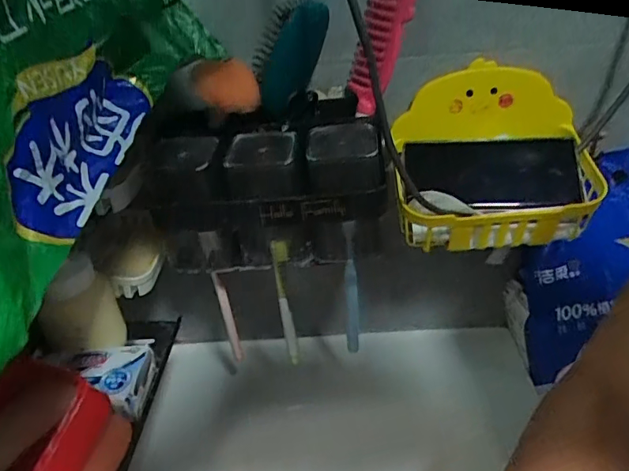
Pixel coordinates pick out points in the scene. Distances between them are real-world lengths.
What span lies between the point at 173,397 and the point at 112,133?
398 mm

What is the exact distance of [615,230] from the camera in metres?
0.549

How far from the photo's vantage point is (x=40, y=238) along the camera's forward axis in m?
0.217

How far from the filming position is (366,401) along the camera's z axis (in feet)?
2.098

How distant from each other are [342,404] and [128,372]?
1.042ft

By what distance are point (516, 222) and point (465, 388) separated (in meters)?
0.280

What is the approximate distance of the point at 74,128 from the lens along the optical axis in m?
0.276

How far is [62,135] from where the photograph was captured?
26.0 cm

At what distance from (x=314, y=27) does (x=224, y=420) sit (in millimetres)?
464

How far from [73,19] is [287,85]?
11.73 inches

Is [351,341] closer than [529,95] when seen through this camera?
No

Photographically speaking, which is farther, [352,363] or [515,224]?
[352,363]

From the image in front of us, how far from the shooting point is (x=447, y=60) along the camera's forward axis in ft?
1.617

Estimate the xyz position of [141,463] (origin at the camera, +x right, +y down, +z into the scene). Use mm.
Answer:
(-190, 249, 537)

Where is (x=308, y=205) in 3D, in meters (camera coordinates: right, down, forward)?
(-0.005, -0.026, 0.427)

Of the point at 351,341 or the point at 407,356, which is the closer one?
the point at 351,341

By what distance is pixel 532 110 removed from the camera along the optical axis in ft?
1.706

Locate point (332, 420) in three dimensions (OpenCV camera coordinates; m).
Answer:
(0.023, 0.235, 0.624)

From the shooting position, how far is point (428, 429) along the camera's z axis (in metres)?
0.634

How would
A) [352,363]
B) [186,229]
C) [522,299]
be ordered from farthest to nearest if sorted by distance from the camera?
[352,363] → [522,299] → [186,229]

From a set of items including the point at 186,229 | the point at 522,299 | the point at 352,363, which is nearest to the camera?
the point at 186,229

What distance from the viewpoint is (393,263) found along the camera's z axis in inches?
25.53

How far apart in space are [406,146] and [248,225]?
0.183m
